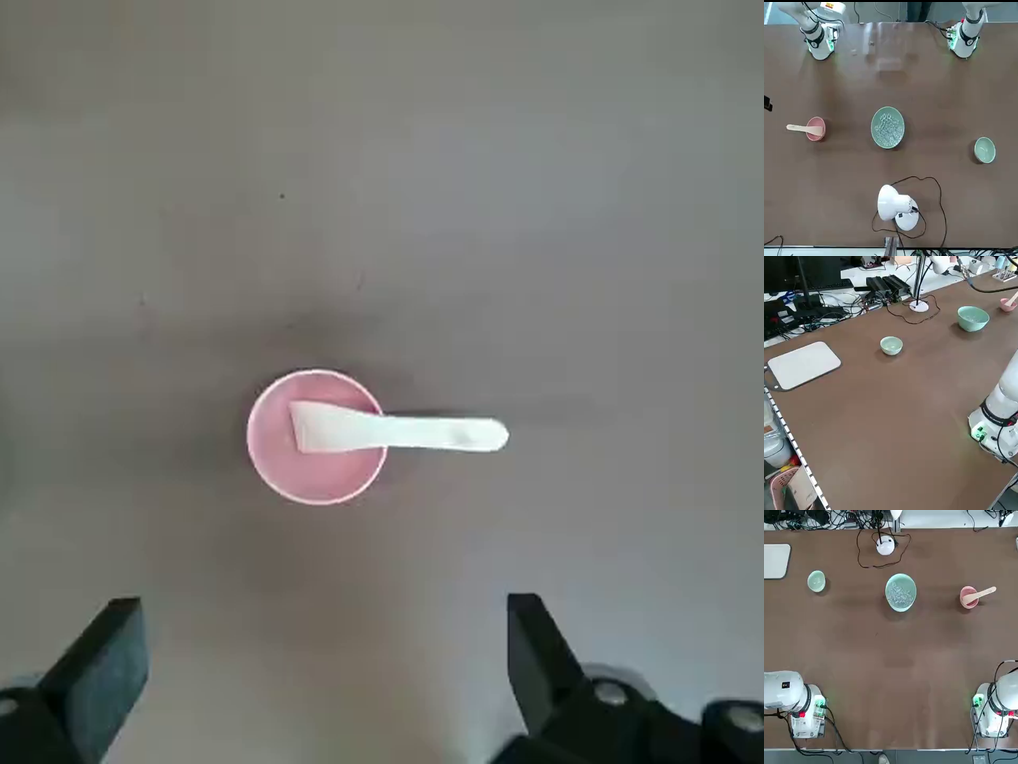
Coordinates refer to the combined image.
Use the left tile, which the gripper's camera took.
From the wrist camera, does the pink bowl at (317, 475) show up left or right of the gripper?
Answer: Confirmed: left.
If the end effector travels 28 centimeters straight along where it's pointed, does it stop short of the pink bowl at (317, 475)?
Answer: yes
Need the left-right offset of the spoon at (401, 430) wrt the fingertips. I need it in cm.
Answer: Best guess: 4 centimeters to the right.
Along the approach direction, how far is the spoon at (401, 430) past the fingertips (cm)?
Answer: Close to 35 centimeters.
